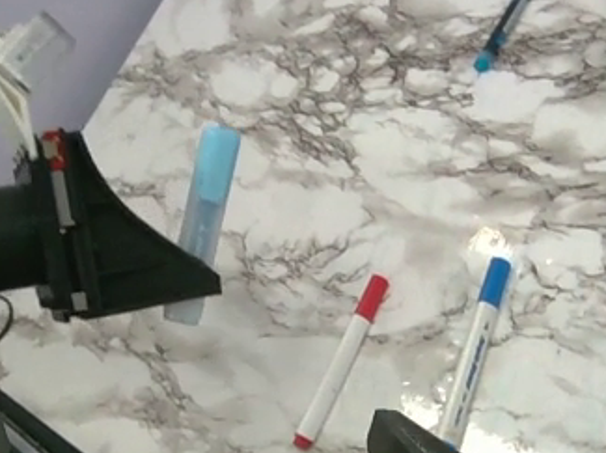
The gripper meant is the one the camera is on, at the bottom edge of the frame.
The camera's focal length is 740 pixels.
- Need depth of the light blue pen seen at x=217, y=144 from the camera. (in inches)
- The range from the camera to the light blue pen seen at x=217, y=144 is 16.7 inches.
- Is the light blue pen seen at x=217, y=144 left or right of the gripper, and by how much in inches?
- The lateral move that lines the hand up with the light blue pen seen at x=217, y=144 is 0.4 inches right.
